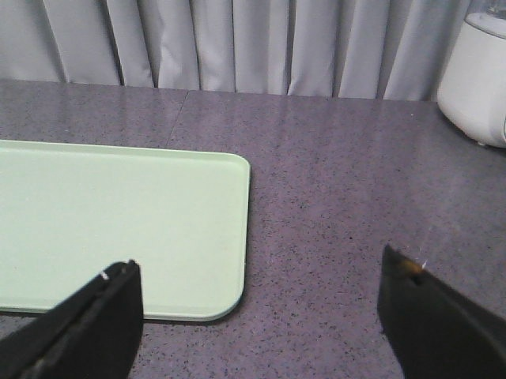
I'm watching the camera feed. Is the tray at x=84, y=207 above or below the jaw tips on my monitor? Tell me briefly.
The tray at x=84, y=207 appears above the jaw tips in the image.
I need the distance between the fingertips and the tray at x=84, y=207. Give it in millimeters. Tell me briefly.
Distance from the fingertips to the tray at x=84, y=207: 370 mm.
